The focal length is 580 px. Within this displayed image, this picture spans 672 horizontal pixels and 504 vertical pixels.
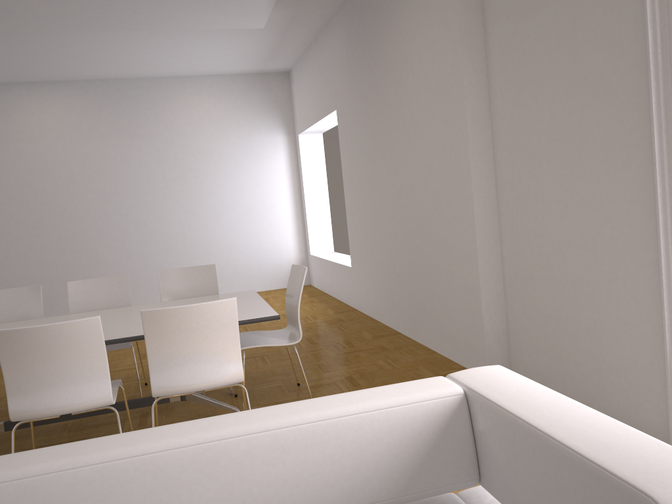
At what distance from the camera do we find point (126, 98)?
8831 millimetres

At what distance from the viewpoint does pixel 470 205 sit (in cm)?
409

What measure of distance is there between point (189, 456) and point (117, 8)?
510 cm

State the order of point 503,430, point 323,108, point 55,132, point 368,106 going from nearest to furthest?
1. point 503,430
2. point 368,106
3. point 323,108
4. point 55,132

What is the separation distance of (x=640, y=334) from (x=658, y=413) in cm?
39

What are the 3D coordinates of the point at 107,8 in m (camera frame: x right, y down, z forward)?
(-2.10, -2.13, 5.35)

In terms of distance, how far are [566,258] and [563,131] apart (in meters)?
0.74

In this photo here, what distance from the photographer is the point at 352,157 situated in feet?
21.8

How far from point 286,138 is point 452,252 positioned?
559cm

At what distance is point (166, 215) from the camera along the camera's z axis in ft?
29.7

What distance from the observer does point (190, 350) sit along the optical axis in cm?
299

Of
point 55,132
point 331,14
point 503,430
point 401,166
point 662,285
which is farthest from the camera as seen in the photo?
point 55,132

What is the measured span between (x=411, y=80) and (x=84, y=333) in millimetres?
3252

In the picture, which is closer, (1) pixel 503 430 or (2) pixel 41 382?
(1) pixel 503 430

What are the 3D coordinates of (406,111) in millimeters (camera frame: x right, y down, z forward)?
(606, -1099, 5001)

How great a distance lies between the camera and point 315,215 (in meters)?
9.43

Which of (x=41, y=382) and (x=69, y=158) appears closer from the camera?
(x=41, y=382)

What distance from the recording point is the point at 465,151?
4.07 m

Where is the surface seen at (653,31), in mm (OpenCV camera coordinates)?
(1428, -937, 2612)

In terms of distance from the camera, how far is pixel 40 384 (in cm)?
282

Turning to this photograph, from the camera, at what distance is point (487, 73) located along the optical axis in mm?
4018

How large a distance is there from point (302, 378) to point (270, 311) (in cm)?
115

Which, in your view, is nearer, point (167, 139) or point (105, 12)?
point (105, 12)
